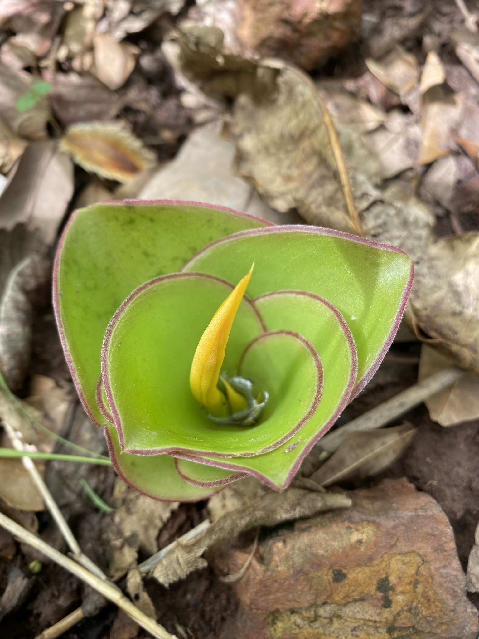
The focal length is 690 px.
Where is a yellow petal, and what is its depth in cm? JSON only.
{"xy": [215, 349], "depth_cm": 17.9}
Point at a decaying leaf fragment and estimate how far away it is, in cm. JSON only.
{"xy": [241, 523], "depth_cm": 20.9}
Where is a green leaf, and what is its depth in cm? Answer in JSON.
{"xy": [324, 276], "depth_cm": 18.9}
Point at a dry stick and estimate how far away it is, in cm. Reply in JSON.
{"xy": [391, 407], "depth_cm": 23.3}
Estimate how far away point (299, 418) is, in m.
0.17
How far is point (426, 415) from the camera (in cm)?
23.6
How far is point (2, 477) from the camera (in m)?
0.23
